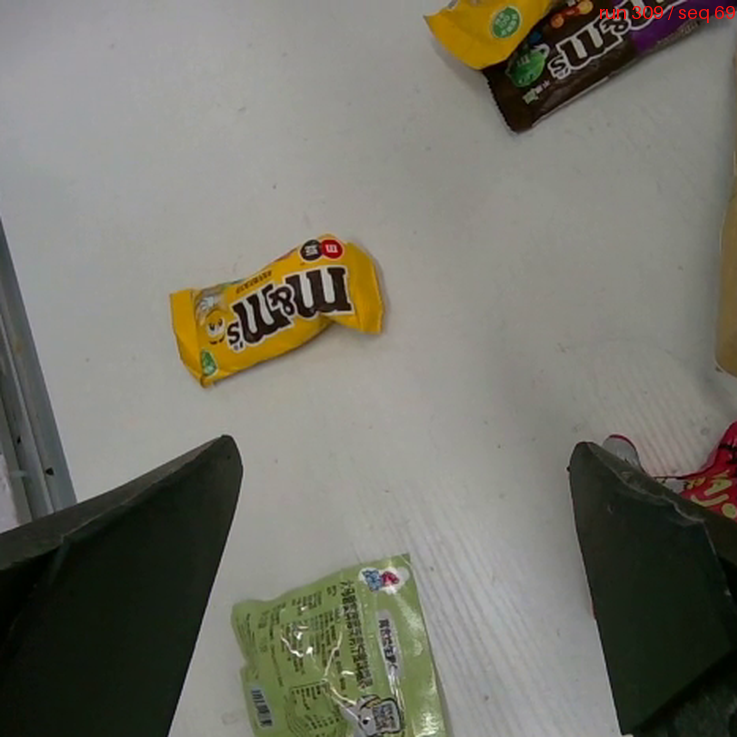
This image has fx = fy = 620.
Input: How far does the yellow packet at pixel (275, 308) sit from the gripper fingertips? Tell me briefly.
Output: About 20.3 cm from the yellow packet at pixel (275, 308).
